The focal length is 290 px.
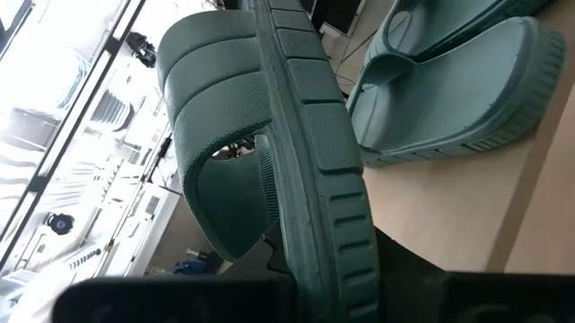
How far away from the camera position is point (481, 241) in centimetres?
16.6

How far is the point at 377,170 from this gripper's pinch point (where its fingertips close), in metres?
0.226

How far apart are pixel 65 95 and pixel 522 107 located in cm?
321.3

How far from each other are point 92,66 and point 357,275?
111.46 inches

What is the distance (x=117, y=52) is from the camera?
235.0 centimetres

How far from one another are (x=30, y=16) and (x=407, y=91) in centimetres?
295.9

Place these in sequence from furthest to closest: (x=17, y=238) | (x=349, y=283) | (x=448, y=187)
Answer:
1. (x=17, y=238)
2. (x=448, y=187)
3. (x=349, y=283)

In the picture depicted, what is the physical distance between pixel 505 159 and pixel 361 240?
158mm

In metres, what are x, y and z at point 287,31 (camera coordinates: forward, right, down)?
(0.090, -0.001, -0.041)

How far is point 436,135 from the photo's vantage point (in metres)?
0.201

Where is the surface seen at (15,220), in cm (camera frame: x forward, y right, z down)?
(214.7, -204.3, 41.6)

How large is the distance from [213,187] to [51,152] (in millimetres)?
2757

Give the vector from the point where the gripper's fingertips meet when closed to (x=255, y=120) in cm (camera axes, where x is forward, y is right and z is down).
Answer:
(-2.9, -2.0, -3.1)

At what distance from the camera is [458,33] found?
0.765 feet

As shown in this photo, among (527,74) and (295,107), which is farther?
(527,74)

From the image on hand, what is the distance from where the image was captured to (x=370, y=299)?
0.064 meters

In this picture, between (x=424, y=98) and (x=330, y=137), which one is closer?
(x=330, y=137)

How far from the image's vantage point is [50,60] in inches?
91.41

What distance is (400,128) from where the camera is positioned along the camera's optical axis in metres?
0.256

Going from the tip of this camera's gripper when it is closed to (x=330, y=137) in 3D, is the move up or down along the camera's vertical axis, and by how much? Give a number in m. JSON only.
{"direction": "up", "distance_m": 0.026}

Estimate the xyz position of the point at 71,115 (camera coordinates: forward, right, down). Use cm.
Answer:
(227.3, -172.4, -38.8)

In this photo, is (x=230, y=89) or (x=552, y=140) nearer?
(x=230, y=89)

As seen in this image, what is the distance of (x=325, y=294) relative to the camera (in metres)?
0.063

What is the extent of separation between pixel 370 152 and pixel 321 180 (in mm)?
214

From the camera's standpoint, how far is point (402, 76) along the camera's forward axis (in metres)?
0.303

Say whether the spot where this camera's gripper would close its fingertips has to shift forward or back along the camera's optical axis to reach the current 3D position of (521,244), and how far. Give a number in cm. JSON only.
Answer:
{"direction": "forward", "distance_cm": 3.7}

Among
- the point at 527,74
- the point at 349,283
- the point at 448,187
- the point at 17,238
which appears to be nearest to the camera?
the point at 349,283
